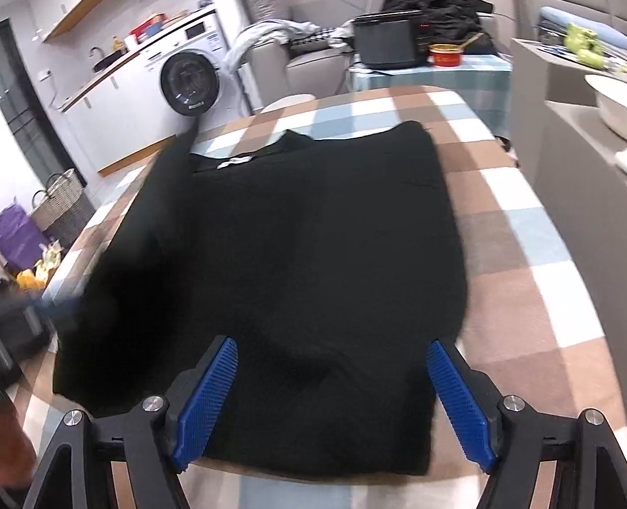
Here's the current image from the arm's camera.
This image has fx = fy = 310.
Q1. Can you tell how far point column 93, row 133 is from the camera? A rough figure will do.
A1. 238 cm.

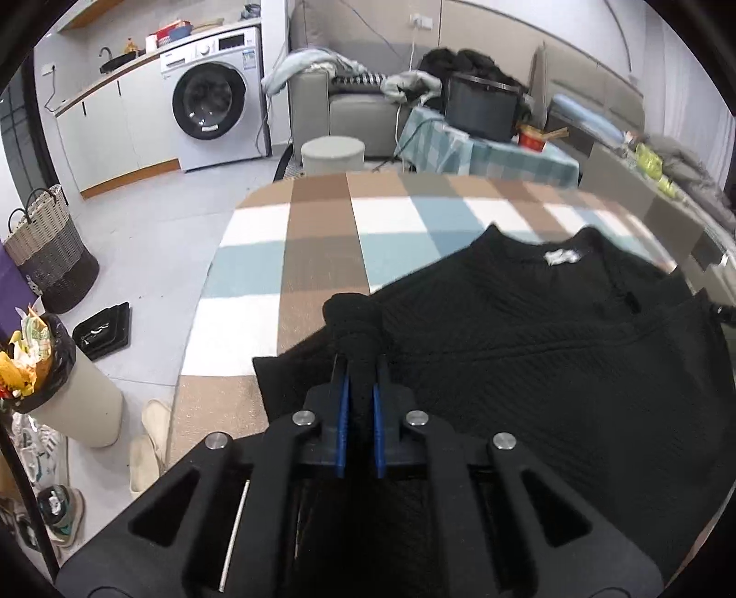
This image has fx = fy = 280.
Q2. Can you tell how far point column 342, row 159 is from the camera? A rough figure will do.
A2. 115 cm.

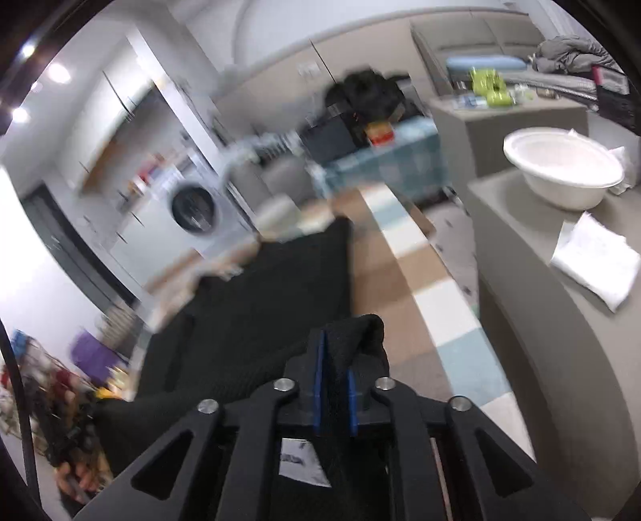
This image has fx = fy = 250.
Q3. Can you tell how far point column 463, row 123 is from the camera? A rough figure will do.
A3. 45 cm.

